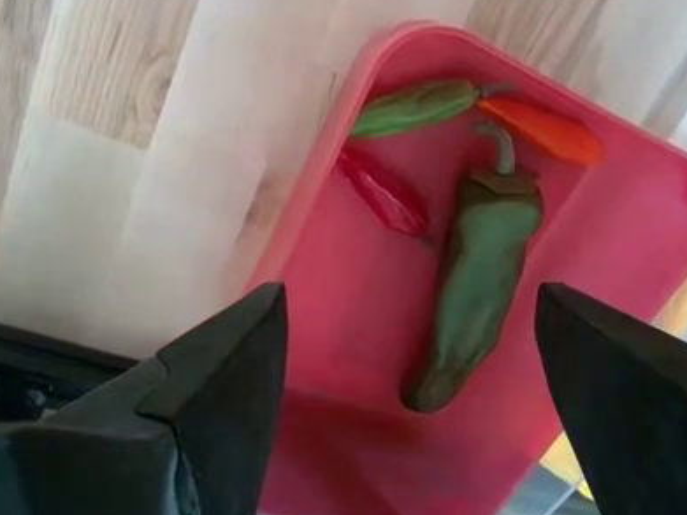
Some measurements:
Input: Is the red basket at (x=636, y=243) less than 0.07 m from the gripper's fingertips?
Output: nope
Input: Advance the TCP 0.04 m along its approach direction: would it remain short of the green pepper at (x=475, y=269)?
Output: yep
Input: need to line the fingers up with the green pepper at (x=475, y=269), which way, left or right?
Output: Confirmed: right.
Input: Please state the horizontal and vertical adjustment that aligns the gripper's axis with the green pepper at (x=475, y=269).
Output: You'd move 0.033 m right and 0.038 m down.
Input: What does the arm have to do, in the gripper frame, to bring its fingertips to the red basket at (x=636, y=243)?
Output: Move the gripper 0.090 m right, 0.026 m down and 0.095 m forward.
